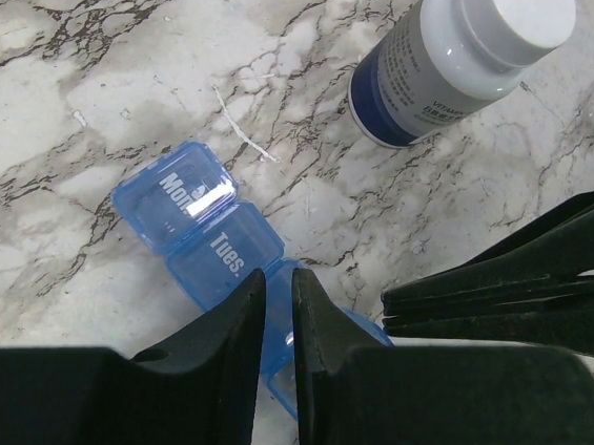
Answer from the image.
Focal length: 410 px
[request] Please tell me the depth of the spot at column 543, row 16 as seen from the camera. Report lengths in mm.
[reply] 132 millimeters
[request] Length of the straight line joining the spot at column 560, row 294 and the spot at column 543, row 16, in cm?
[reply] 9.5 centimeters
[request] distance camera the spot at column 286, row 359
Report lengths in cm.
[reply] 15.1 centimeters
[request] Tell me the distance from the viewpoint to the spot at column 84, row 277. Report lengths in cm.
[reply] 15.4 centimeters
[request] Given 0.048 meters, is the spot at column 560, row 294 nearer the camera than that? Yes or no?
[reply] No
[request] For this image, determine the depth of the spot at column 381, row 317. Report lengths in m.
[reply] 0.193 meters
